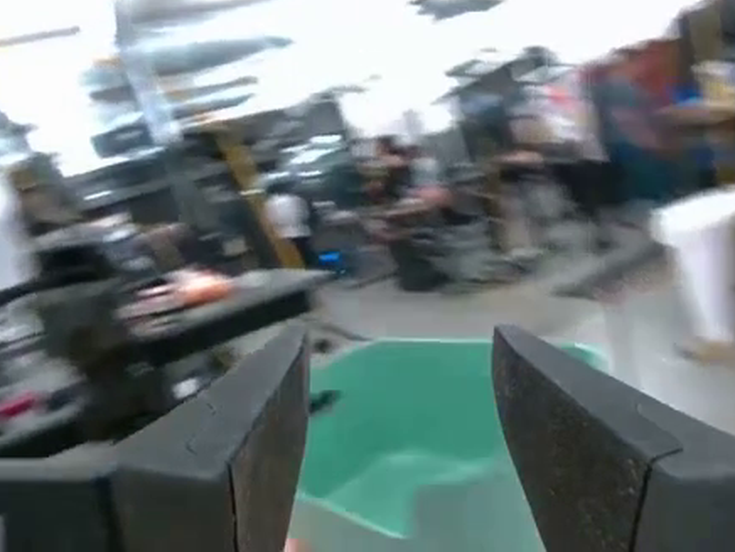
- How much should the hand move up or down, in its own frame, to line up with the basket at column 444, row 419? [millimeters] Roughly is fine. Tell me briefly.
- Move 273 millimetres down.
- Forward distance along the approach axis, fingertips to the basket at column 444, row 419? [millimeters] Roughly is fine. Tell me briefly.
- About 329 millimetres, forward only.
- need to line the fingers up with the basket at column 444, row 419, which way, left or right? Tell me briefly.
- It's right for the basket at column 444, row 419.
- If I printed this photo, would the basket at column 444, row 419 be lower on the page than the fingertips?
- Yes.
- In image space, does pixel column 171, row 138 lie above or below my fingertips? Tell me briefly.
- In the photo, pixel column 171, row 138 is above the fingertips.
